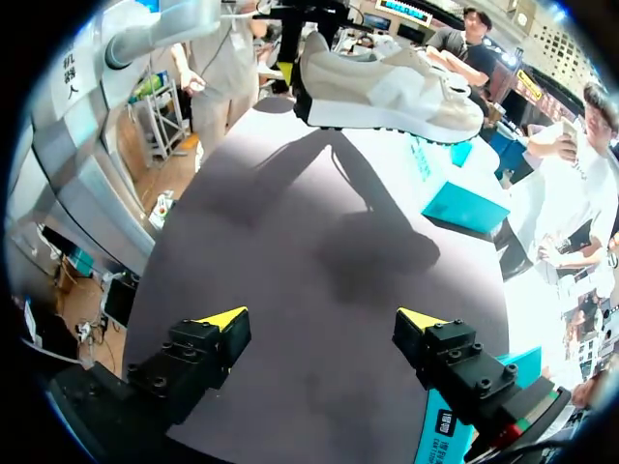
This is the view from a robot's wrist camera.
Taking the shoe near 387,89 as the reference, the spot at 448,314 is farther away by 20.9 cm.
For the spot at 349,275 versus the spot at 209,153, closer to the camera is the spot at 349,275.
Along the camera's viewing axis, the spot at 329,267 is 40.2 cm out.
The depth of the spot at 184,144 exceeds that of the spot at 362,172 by 103.9 cm.
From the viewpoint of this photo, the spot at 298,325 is 33.5 cm away.
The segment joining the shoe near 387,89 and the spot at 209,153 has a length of 104.5 cm.
